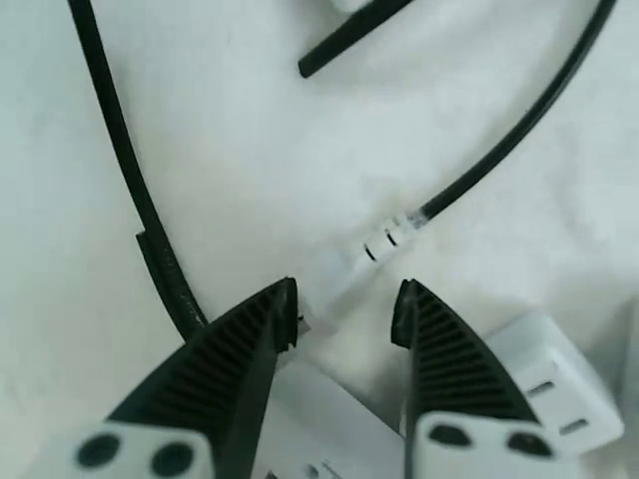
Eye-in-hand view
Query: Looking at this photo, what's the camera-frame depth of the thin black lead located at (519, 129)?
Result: I'd say 4.5 inches.
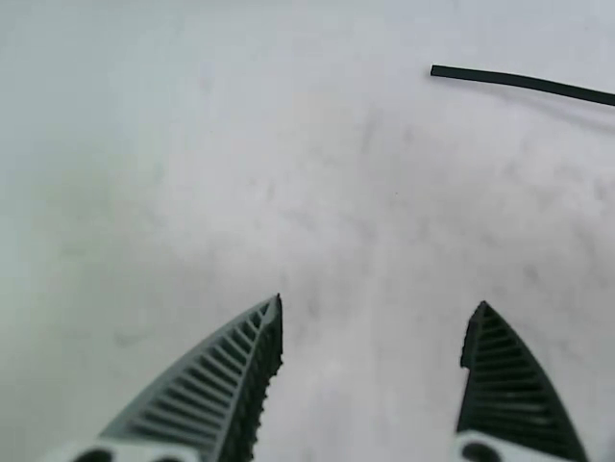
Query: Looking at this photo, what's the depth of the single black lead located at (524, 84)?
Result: I'd say 6.7 inches.
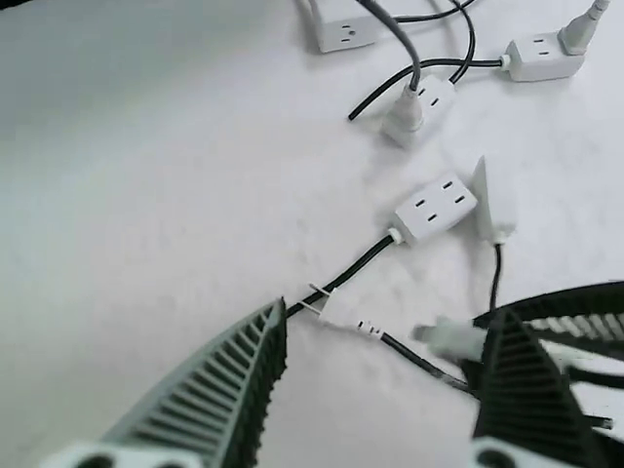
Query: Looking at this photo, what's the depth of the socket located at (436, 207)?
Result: I'd say 10.4 inches.
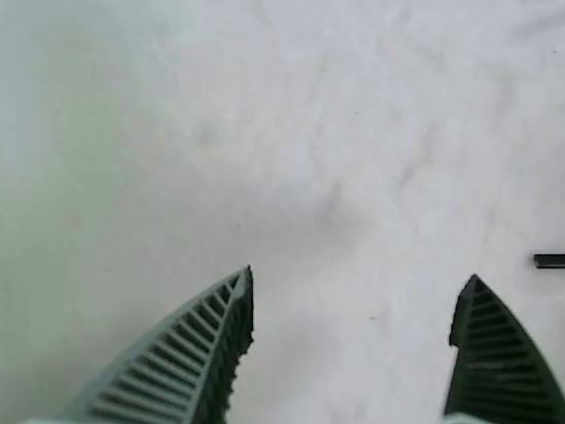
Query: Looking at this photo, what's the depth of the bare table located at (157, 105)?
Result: I'd say 6.2 inches.
